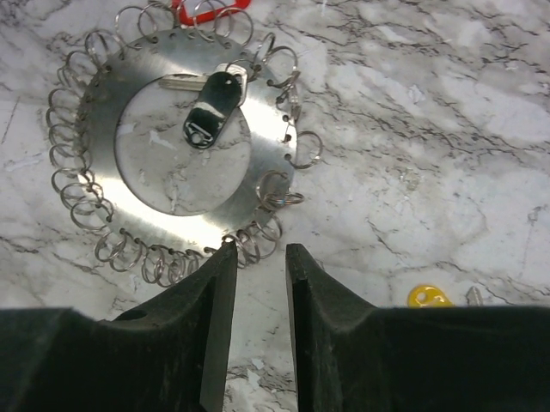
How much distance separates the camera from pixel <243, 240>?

20.8 centimeters

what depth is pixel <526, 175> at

19.5 centimeters

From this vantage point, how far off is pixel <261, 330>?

21.2 centimeters

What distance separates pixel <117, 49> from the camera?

20.8 centimeters

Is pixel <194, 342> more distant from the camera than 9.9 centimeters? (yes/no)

no

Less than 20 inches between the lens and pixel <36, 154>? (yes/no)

yes

